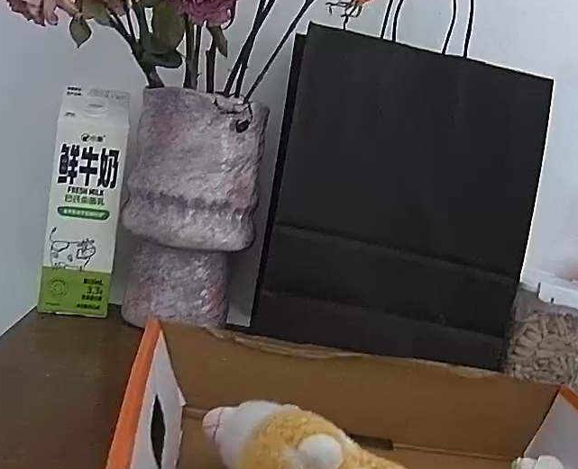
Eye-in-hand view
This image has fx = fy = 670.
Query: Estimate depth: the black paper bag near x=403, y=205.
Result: 0.661 m from the camera.
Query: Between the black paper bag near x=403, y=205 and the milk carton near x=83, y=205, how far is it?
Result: I'd say 0.318 m.
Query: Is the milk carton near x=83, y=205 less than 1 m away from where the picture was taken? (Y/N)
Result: Y.
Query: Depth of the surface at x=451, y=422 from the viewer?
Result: 0.505 m, roughly.
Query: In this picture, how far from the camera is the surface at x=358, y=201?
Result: Depth: 0.658 m.
